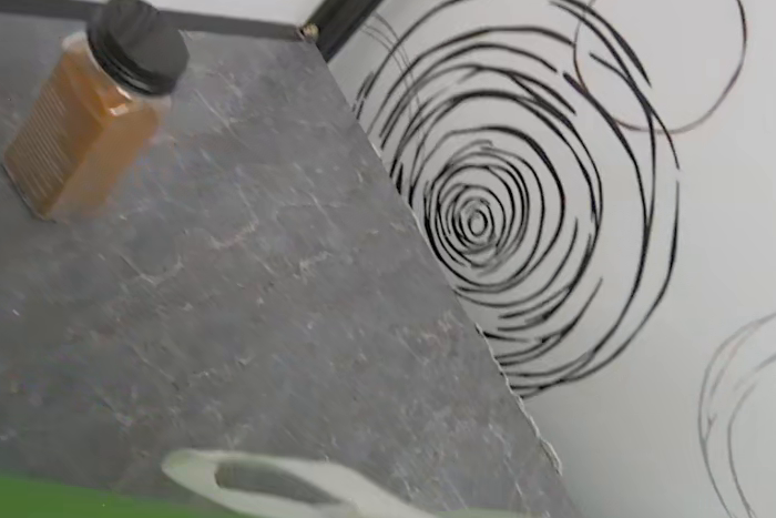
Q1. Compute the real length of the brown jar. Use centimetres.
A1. 11.1 centimeters

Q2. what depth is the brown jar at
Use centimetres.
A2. 32.7 centimeters

